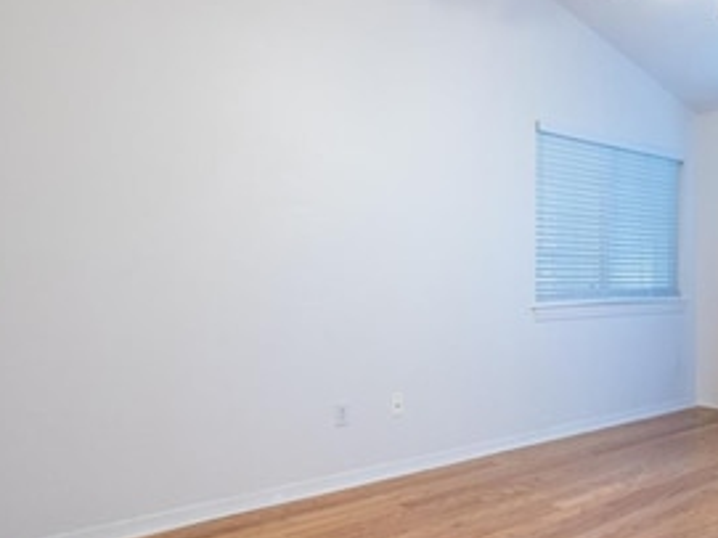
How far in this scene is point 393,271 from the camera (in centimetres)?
327

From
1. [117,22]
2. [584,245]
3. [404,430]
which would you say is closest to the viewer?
[117,22]

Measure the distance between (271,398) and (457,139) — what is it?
6.10 feet

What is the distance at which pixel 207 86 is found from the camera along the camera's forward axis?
2.80 metres

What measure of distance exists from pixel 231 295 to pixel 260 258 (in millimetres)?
226

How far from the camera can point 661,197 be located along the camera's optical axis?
4.68 m

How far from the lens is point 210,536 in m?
2.55

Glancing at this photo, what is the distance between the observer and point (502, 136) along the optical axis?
3730 mm

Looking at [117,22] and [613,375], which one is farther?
[613,375]

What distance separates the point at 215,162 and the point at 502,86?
1.96 metres

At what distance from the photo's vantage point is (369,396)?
3.18 meters

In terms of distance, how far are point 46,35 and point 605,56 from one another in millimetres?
3612

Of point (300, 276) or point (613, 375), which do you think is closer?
point (300, 276)

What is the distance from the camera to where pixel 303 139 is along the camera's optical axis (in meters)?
3.03

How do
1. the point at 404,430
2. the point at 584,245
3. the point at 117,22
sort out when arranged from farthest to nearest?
the point at 584,245 → the point at 404,430 → the point at 117,22

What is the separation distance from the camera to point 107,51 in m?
2.60

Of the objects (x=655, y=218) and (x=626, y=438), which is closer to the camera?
(x=626, y=438)

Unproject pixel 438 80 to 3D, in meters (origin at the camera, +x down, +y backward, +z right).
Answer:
(-1.10, -3.48, 0.51)

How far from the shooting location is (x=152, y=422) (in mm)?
2642

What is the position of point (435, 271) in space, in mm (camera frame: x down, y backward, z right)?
(24, -3413, 487)

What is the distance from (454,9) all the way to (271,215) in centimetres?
177

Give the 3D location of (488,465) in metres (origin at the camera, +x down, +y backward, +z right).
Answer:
(1.17, -3.36, 0.80)

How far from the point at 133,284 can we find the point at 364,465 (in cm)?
149
